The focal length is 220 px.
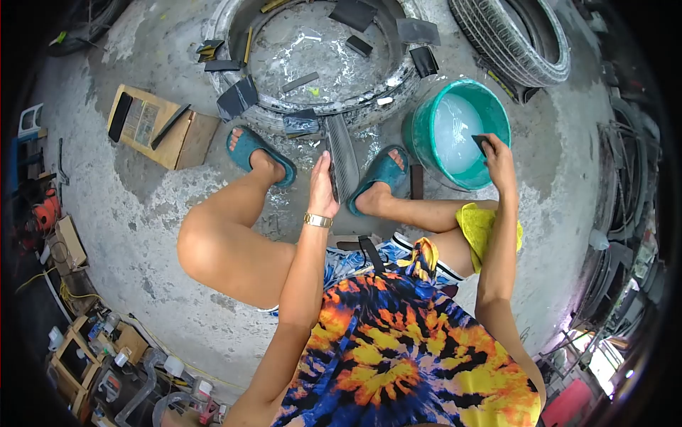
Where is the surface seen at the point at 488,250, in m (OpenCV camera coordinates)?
(0.292, 0.079, 0.352)

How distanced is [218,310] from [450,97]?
1.237 m

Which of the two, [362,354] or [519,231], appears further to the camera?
[519,231]

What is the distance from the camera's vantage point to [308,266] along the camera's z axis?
0.380m

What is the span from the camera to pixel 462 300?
88.7cm

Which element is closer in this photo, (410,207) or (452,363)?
(452,363)

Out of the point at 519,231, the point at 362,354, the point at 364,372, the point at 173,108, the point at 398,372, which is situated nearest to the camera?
the point at 398,372

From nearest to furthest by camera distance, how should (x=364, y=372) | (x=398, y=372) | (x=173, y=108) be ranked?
(x=398, y=372) → (x=364, y=372) → (x=173, y=108)

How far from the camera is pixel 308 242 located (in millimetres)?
392

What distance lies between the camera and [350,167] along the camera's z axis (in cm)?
42.5

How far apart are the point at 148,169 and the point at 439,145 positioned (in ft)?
3.418

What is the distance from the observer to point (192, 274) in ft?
0.823

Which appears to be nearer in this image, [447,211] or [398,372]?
[398,372]

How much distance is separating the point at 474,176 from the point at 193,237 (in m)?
0.668

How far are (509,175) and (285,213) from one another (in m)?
0.657

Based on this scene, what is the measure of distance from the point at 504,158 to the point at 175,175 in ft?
3.207

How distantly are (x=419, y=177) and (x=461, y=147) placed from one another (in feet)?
0.633

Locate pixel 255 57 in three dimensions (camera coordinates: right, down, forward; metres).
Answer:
(-0.277, -0.501, 0.546)

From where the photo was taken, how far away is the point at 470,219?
415mm

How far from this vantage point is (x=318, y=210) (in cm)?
40.1

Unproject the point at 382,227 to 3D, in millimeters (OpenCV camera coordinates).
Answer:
(153, 61, 775)

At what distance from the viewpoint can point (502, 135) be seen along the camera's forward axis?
0.461m

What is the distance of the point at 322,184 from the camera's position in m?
0.401
